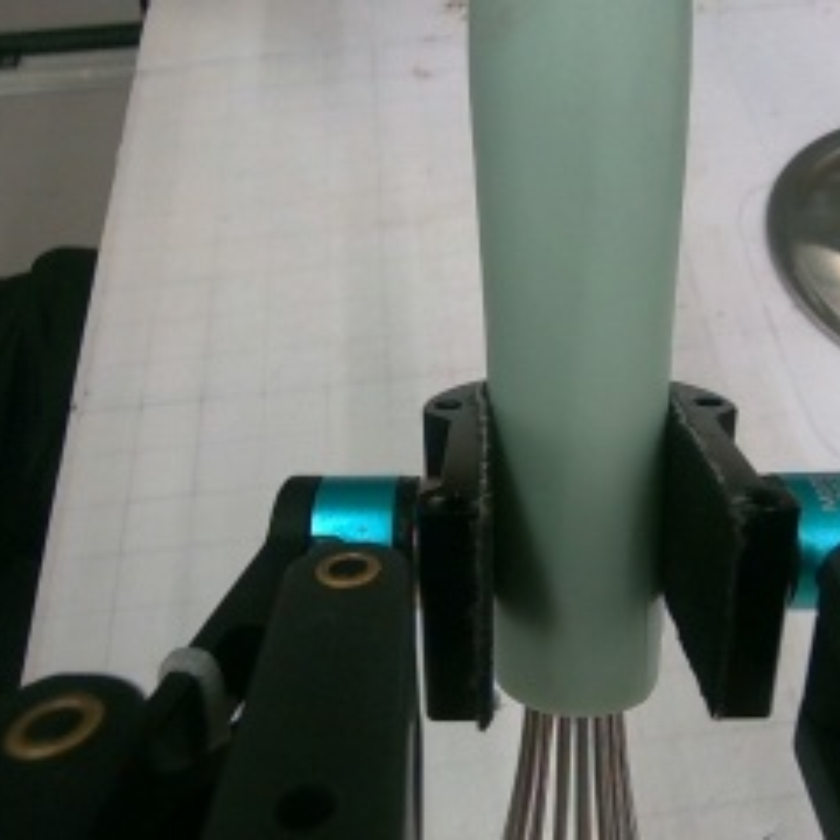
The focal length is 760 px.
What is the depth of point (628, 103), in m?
0.08
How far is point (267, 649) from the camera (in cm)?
5.9
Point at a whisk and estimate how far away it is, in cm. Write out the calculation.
Location: (572, 782)
Edges: (516, 775), (628, 775)
Size in the image = 628 − 516 = 112 px
Real size ≈ 1.6 cm
Distance from the camera = focal length × real size ÷ size in the image = 760 × 1.6 ÷ 112 = 10.9 cm
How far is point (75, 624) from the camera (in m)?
0.25
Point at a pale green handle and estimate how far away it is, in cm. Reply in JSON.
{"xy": [579, 71], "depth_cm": 7.9}
